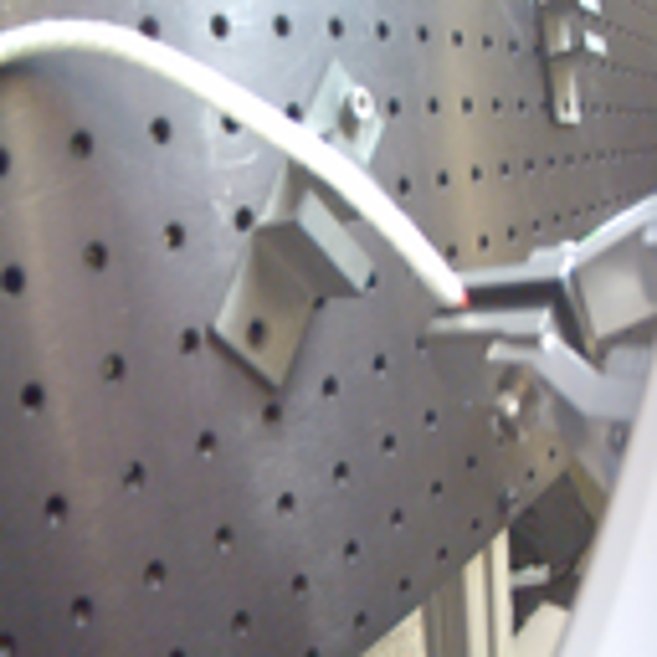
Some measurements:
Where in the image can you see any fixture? (279,269)
